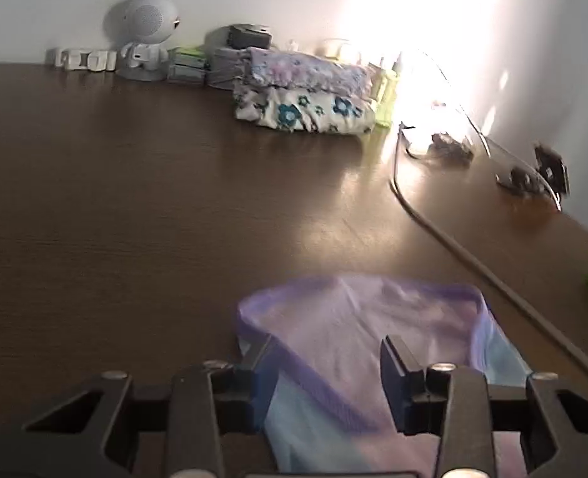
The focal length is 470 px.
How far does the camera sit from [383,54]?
0.806 metres

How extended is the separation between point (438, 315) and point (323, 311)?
8.2 cm

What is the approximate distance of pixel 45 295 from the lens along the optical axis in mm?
231

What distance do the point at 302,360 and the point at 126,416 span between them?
145mm

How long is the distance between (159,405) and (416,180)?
0.475m

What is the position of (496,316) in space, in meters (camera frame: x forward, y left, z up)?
(0.313, -0.146, -0.057)

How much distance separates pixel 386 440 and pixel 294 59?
0.458 metres

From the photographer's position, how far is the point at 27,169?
345mm

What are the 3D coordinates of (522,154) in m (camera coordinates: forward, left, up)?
(0.997, -0.538, 0.201)

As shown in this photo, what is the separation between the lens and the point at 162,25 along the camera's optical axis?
2.071 feet

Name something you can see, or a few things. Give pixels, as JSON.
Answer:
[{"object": "grey cable", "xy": [488, 272]}]

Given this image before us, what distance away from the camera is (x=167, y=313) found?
24.5 centimetres

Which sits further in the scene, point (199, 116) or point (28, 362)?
point (199, 116)

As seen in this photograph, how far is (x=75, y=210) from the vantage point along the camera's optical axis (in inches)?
12.17

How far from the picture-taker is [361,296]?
0.297m

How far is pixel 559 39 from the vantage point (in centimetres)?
85.7

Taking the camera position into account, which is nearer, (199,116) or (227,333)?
(227,333)

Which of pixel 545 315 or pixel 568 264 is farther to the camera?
pixel 568 264
